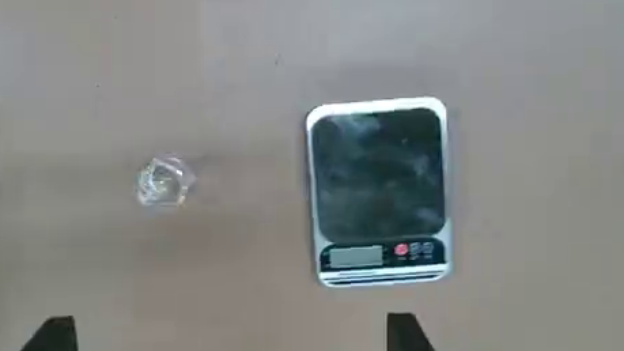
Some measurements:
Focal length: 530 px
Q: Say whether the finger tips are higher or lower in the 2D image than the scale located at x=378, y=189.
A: In the 2D image, the finger tips appear lower than the scale located at x=378, y=189.
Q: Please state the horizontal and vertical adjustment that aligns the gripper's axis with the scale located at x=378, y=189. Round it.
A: It's 13 cm right and 5 cm down.
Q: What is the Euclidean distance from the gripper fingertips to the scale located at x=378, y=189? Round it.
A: I estimate 43 cm.
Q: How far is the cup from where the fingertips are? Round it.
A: Estimated at 45 cm.
